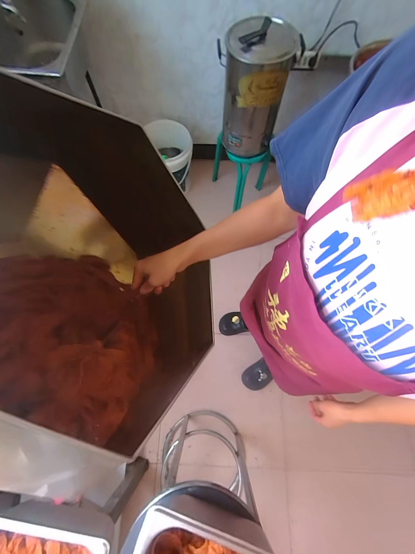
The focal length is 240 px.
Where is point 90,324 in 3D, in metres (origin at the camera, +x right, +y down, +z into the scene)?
(-0.236, 0.095, 0.488)

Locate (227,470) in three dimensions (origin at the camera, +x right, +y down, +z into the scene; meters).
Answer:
(0.090, 0.869, 1.088)

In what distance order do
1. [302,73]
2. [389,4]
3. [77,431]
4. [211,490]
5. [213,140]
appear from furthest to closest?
[213,140] > [302,73] > [389,4] > [211,490] > [77,431]

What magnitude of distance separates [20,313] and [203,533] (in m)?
0.462

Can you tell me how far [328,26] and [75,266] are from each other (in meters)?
1.260

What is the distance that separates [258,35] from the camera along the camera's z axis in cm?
75.5

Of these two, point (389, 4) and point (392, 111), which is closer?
point (392, 111)

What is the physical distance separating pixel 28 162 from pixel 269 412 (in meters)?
1.264

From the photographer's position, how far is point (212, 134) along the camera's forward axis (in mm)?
1398

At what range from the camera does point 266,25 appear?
2.410ft

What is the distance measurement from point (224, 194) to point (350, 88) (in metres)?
1.410

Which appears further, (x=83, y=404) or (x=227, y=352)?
(x=227, y=352)

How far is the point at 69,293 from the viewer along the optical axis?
525mm

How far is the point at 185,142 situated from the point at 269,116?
0.641 meters

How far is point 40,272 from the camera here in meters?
0.499

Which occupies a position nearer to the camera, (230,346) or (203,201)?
(230,346)

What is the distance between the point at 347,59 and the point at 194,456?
1.914 m

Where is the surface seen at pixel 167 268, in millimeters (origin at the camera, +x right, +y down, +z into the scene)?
(-68, -15, 415)

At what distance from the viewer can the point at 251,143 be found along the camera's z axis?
105.8 cm

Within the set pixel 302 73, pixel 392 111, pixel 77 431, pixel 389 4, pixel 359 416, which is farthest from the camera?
pixel 302 73

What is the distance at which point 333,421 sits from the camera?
0.512 metres

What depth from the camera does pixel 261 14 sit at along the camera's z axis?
0.844 metres

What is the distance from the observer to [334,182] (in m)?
0.264
